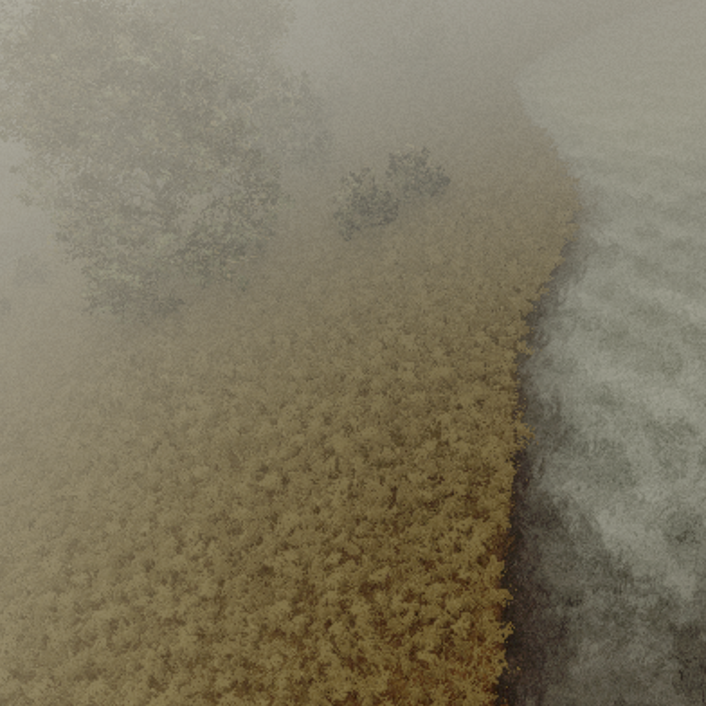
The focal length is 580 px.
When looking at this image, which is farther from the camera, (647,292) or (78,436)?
(78,436)

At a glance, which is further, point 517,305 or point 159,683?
point 517,305

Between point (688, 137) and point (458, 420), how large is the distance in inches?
1032

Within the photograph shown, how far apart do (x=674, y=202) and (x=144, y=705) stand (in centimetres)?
2887

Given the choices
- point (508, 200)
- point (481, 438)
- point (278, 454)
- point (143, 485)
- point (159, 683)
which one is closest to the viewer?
point (159, 683)

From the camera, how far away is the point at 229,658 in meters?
15.5

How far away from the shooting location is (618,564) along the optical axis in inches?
562

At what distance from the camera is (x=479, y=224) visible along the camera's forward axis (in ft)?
97.2

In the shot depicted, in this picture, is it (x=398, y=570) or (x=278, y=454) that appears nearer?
(x=398, y=570)

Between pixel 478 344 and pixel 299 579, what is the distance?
10.7 meters

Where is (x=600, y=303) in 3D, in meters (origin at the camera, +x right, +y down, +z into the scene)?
(10.10, -2.04, 22.39)

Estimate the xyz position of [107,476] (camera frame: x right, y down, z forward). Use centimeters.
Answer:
(-857, 428, 2178)

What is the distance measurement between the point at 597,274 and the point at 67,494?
73.2ft

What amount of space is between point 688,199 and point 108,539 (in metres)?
28.8

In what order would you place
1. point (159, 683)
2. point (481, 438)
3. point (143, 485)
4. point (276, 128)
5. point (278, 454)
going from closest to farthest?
point (159, 683) < point (481, 438) < point (278, 454) < point (143, 485) < point (276, 128)

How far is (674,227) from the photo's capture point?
82.4 feet

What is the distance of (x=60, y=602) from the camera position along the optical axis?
17.9 metres

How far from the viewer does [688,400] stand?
17.5 meters

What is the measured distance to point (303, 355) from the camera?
958 inches

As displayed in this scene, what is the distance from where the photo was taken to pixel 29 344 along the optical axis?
31.5 meters
